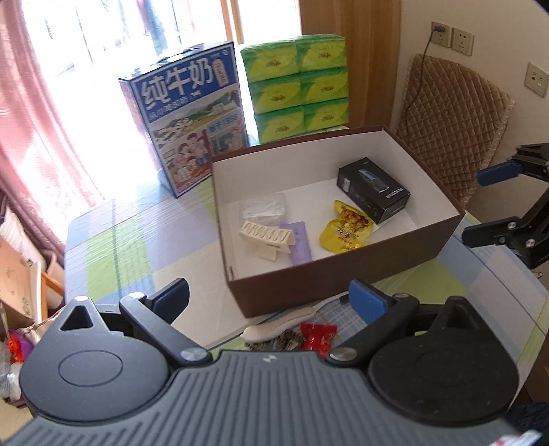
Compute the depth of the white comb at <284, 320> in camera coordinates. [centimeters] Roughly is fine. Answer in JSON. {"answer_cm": 34}
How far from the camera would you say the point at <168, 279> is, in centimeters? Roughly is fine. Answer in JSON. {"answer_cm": 41}
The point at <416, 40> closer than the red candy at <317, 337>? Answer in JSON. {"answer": false}
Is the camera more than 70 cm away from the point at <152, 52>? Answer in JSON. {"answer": true}
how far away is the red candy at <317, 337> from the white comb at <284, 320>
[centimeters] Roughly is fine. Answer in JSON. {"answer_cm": 6}
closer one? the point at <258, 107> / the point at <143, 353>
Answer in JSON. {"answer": "point at <143, 353>"}
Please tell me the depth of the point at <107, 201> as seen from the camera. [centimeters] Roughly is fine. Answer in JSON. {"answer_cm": 56}
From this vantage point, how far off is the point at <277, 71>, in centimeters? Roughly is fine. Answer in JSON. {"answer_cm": 52}
